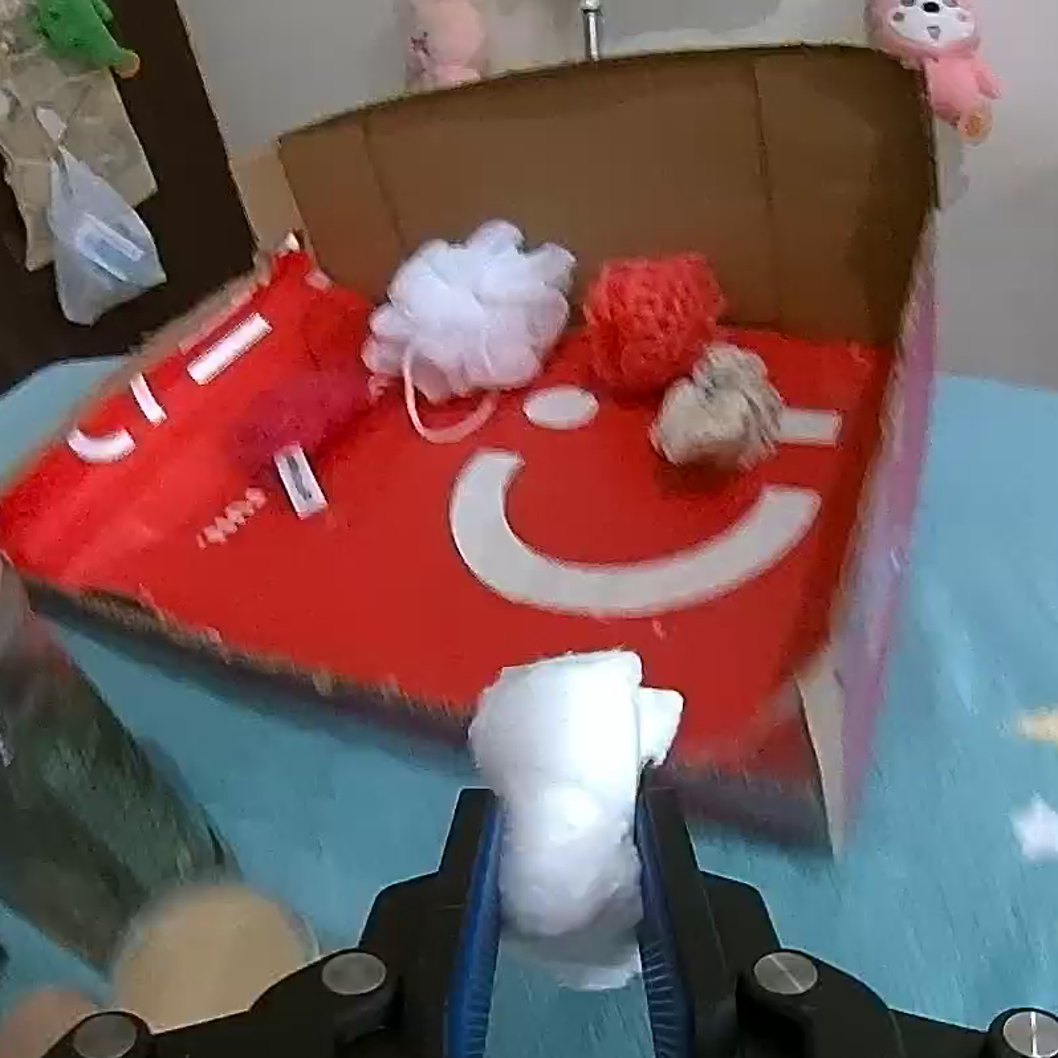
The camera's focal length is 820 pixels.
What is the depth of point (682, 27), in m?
0.98
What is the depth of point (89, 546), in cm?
33.0
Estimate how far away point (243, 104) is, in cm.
139.5
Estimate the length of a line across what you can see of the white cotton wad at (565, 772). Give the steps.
True size ≈ 4.5 cm
Opposite edges: (531, 955), (588, 654)
Size in pixels = √((588 − 531)² + (955 − 654)²) = 306 px
